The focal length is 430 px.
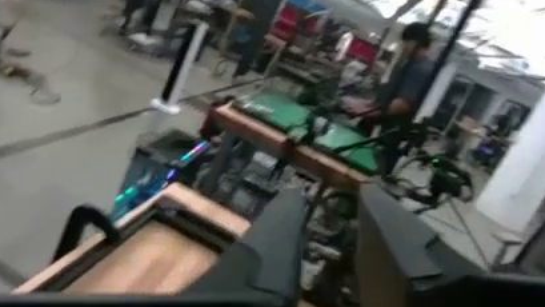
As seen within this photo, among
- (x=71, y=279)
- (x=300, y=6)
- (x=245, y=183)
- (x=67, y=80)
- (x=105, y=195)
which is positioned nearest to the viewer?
(x=71, y=279)

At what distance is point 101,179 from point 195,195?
185.1 cm

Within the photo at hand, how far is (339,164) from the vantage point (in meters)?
1.932

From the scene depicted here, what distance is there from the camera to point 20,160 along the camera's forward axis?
246.8cm

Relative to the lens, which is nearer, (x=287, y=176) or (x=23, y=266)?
(x=23, y=266)

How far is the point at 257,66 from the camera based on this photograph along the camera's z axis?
5049 millimetres

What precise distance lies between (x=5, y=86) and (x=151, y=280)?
3.163m

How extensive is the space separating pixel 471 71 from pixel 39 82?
421.9 cm

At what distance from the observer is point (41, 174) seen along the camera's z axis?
2439mm

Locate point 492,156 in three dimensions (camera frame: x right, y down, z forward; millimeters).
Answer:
(2410, 35, 4690)

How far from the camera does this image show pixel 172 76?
419.9 cm

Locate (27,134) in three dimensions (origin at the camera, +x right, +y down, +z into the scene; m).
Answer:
(-1.556, -0.124, 2.740)

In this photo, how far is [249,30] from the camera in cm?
497.9

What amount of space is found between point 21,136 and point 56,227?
912 millimetres

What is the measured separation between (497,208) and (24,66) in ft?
15.182

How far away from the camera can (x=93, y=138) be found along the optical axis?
308.3 centimetres

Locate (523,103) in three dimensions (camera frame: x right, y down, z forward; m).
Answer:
(2.678, -0.535, 4.538)

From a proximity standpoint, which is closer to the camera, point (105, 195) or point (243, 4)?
point (105, 195)

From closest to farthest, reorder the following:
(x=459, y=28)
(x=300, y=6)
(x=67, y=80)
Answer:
(x=459, y=28)
(x=67, y=80)
(x=300, y=6)

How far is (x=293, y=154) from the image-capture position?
1922 mm

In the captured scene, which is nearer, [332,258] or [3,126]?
[332,258]

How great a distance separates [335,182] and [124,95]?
2.850 metres

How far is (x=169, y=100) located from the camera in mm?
4261
